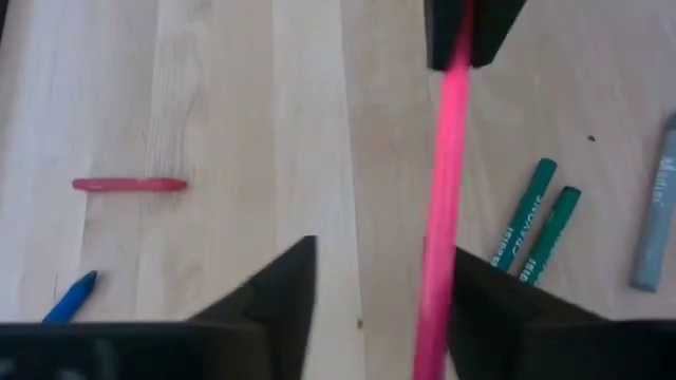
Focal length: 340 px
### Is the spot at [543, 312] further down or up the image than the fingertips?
down

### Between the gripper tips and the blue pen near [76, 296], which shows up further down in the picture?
the blue pen near [76, 296]

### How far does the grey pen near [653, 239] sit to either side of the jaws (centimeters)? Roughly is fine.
13 right

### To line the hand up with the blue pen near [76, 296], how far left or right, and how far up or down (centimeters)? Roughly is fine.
18 left, 8 down

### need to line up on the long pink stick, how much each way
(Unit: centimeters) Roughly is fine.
2 right, 3 up

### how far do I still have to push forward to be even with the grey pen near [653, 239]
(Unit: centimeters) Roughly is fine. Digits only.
4

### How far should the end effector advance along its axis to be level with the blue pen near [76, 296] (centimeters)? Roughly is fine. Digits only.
8

